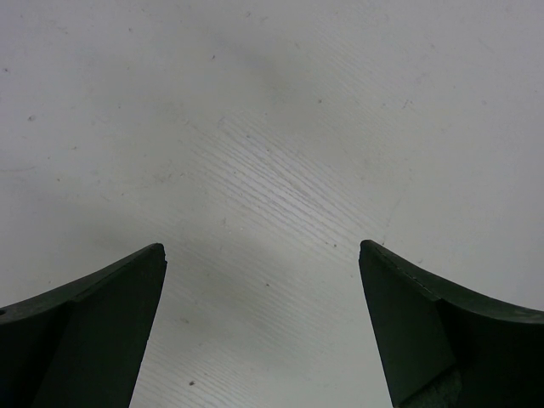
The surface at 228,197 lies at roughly 24.7 centimeters from the camera.
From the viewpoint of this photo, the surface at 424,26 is 28.7 centimeters away.
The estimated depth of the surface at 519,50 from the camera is 30.7 centimeters.
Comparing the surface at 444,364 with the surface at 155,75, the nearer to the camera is the surface at 444,364.
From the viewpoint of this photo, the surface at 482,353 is 6.0 centimeters away.
